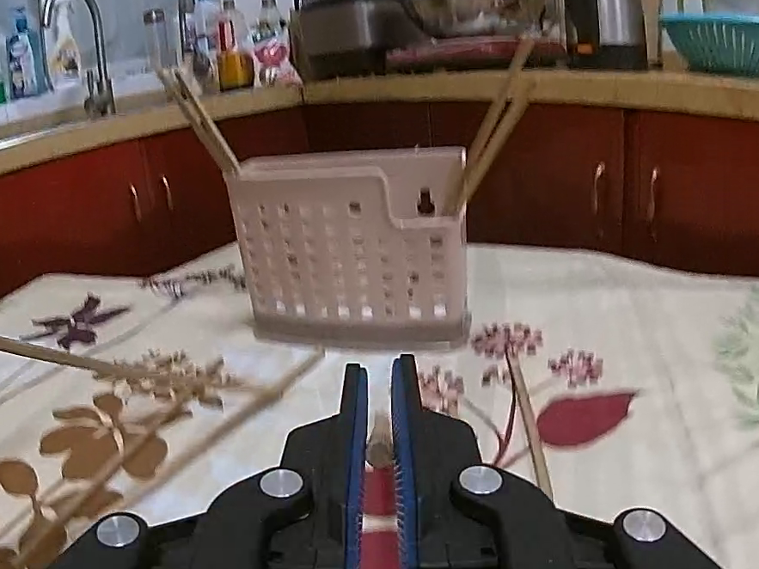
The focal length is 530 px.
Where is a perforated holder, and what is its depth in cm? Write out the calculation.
Position in the image: (351, 253)
Endpoints: (241, 254), (465, 246)
Apparent size = √((465 - 241)² + (254 - 246)²) = 224 px
Actual size ≈ 18.2 cm
Depth = focal length × actual size / apparent size = 530 × 18.2 / 224 = 43.1 cm
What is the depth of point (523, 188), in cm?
78.3
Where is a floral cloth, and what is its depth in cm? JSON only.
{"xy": [752, 412], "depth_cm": 27.5}
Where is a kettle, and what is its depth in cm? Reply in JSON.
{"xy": [604, 12], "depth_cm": 74.3}
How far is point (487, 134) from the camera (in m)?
0.336
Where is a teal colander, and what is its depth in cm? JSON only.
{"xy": [714, 43], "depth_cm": 72.6}
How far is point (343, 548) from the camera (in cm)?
6.5
